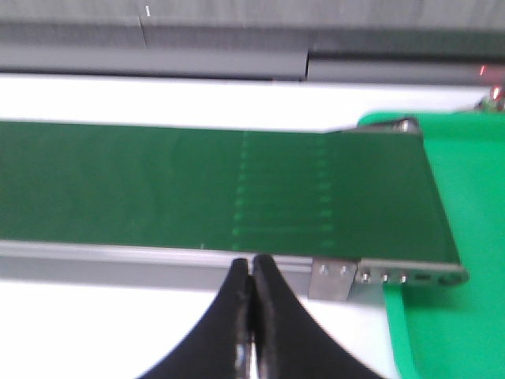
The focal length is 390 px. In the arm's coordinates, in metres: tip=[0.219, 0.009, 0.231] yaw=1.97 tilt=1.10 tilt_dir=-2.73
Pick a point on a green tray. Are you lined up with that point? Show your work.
Green tray: pixel (469, 190)
Going straight down, the gripper lands: below the picture
Error right in the picture ≈ 0.224 m
Error up in the picture ≈ 0.222 m
Picture right, in the arm's axes = (cos(yaw), sin(yaw)) = (cos(1.97), sin(1.97)) = (-0.389, 0.921)
Picture up, in the arm's axes = (-sin(yaw), cos(yaw)) = (-0.921, -0.389)
Move = error right × picture right + error up × picture up = 0.224 × (-0.389, 0.921) + 0.222 × (-0.921, -0.389) = (-0.292, 0.120) m
Target = tip + move = (0.219, 0.009) + (-0.292, 0.120) = (-0.073, 0.129) m
Length of the move = √((-0.292)² + 0.120²) = 0.316 m
Lined up (within 0.02 m)? 0.316 ≥ 0.02, so no
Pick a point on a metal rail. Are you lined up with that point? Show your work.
Metal rail: pixel (119, 254)
Going straight down, the gripper lands: below the picture
Error right in the picture ≈ -0.117 m
Error up in the picture ≈ 0.114 m
Picture right, in the arm's axes = (cos(yaw), sin(yaw)) = (cos(1.97), sin(1.97)) = (-0.389, 0.921)
Picture up, in the arm's axes = (-sin(yaw), cos(yaw)) = (-0.921, -0.389)
Move = error right × picture right + error up × picture up = -0.117 × (-0.389, 0.921) + 0.114 × (-0.921, -0.389) = (-0.059, -0.152) m
Target = tip + move = (0.219, 0.009) + (-0.059, -0.152) = (0.160, -0.143) m
Length of the move = √((-0.059)² + (-0.152)²) = 0.163 m
Lined up (within 0.02 m)? 0.163 ≥ 0.02, so no
